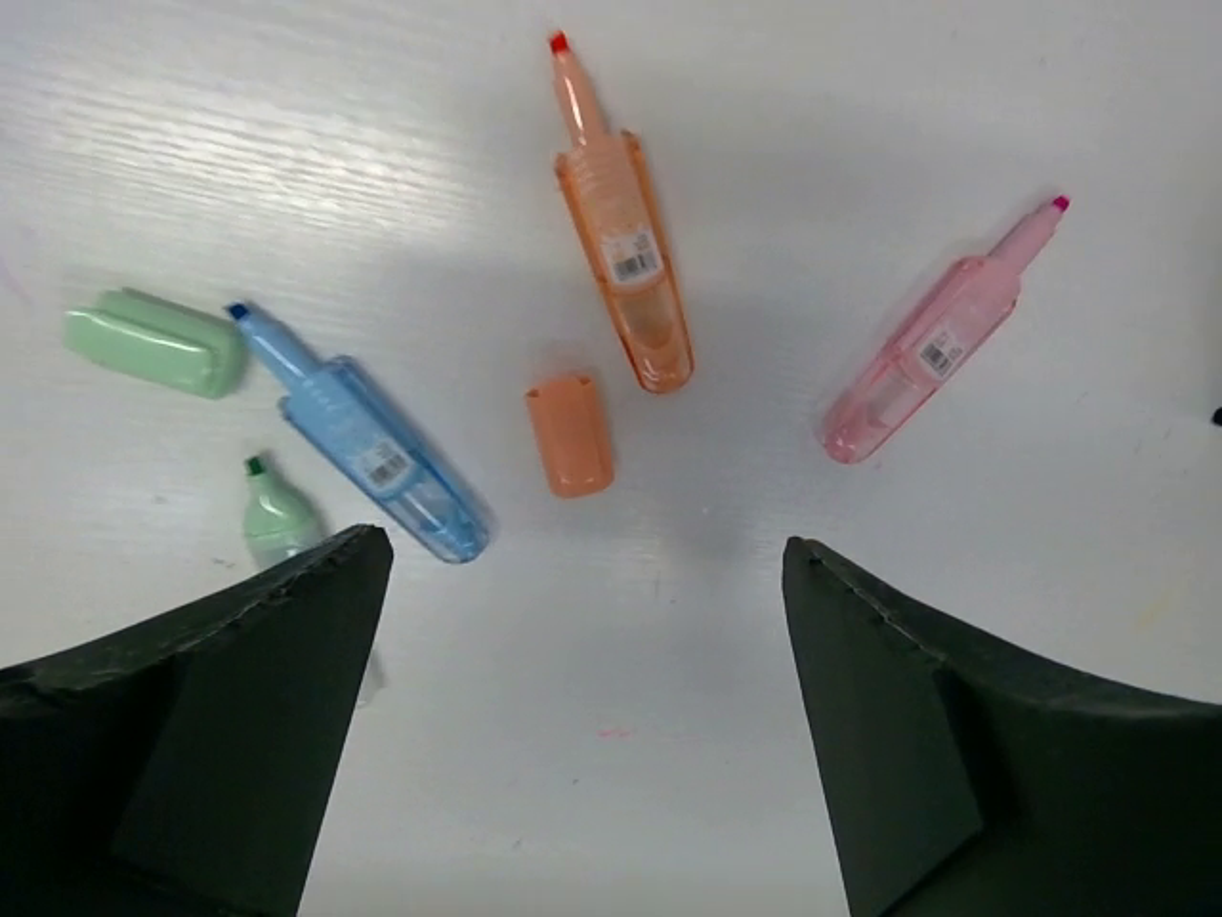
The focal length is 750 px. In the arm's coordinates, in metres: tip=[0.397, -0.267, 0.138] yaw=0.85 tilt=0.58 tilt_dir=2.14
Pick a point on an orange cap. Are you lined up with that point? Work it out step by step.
Orange cap: pixel (566, 409)
Going straight down, the gripper lands at: (536, 412)
Error right in the image ≈ 0.009 m
Error up in the image ≈ 0.002 m
Image right, in the arm's axes = (cos(yaw), sin(yaw)) = (cos(0.85), sin(0.85)) = (0.660, 0.751)
Image up, in the arm's axes = (-sin(yaw), cos(yaw)) = (-0.751, 0.660)
Move = error right · image right + error up · image up = 0.009 · (0.660, 0.751) + 0.002 · (-0.751, 0.660) = (0.004, 0.008) m
Target = tip + move = (0.397, -0.267) + (0.004, 0.008) = (0.401, -0.259) m
Length of the move = √(0.004² + 0.008²) = 0.009 m
Lined up (within 0.02 m)? 0.009 < 0.02, so yes
